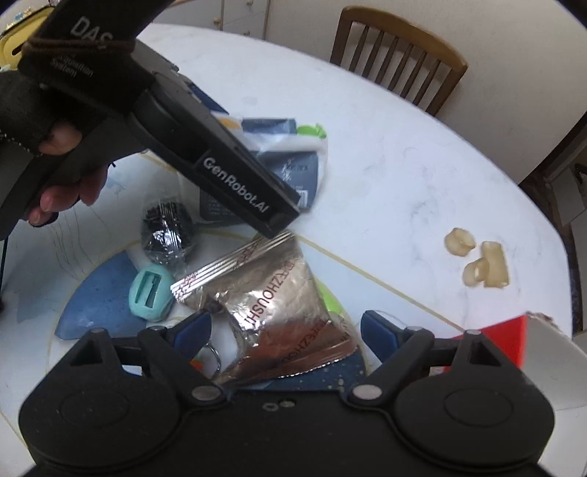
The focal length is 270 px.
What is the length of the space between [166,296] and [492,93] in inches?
44.58

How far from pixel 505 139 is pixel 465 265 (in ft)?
3.230

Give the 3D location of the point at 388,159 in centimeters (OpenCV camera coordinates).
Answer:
(11.0, -9.9, 27.3)

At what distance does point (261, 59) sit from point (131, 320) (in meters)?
0.380

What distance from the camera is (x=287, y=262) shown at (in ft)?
0.529

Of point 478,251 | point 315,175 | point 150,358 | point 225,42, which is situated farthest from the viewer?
point 225,42

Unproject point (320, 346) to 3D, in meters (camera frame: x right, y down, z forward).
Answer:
(0.020, 0.057, 0.156)

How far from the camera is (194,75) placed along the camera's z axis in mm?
297

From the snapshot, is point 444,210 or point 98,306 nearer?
point 98,306

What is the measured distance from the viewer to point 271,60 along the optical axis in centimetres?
33.5

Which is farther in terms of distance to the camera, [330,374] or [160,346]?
[330,374]

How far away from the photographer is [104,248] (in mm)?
185

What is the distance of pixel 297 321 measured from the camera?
0.145m

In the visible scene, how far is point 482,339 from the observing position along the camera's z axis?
2.99 inches

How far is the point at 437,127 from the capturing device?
32.8cm

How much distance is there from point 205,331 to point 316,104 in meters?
0.286

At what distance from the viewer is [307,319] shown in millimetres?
148

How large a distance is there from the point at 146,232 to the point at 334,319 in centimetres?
13.5

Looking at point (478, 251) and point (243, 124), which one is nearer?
point (243, 124)

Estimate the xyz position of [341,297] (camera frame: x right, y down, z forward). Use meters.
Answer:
(0.040, 0.035, 0.199)

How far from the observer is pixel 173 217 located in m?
0.170

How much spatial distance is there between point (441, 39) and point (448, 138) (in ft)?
2.079

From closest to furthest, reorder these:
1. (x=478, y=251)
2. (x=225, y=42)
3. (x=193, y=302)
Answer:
(x=193, y=302) → (x=478, y=251) → (x=225, y=42)
